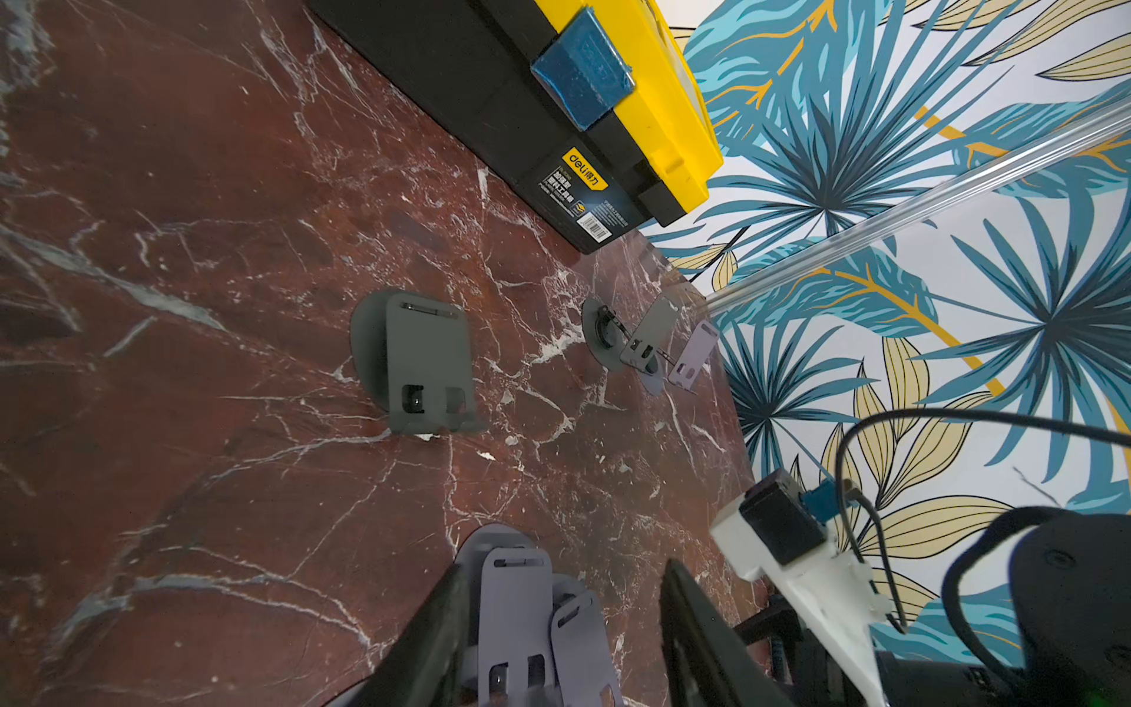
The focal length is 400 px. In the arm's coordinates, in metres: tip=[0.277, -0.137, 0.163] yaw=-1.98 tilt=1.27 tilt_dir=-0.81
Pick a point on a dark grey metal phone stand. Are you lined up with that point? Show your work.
Dark grey metal phone stand: pixel (638, 349)
Spot straight below the gripper: (296, 607)
Gap right in the image: about 0.245 m
Gap up in the image: about 0.235 m
Image right, in the arm's axes = (cos(yaw), sin(yaw)) = (cos(-1.98), sin(-1.98)) = (-0.398, -0.917)
Image up, in the arm's axes = (-sin(yaw), cos(yaw)) = (0.917, -0.398)
Move = gap right * image right + gap up * image up = 0.245 * (-0.398, -0.917) + 0.235 * (0.917, -0.398) = (0.118, -0.318) m
Goal = tip + move = (0.277, -0.137) + (0.118, -0.318) = (0.395, -0.455) m
Length of the move = sqrt(0.118^2 + (-0.318)^2) = 0.339 m
Lined up (within 0.02 m)? 0.339 >= 0.02, so no
